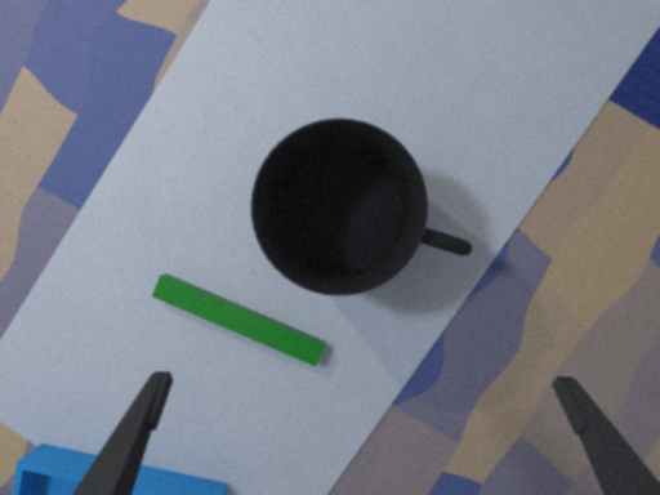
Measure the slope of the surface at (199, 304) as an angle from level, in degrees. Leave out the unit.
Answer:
0
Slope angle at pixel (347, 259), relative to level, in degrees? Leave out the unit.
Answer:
0
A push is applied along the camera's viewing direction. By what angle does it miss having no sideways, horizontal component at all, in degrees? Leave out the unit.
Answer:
4
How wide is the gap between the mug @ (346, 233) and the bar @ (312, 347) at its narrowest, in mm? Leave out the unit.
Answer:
50
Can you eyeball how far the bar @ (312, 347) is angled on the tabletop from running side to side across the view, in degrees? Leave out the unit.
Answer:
23
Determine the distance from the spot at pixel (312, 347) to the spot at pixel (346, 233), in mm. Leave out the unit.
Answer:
90
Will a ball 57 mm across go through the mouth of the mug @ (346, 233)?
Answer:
Yes
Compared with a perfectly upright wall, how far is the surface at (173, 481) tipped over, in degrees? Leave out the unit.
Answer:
0
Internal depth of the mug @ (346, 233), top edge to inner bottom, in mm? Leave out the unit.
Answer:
86
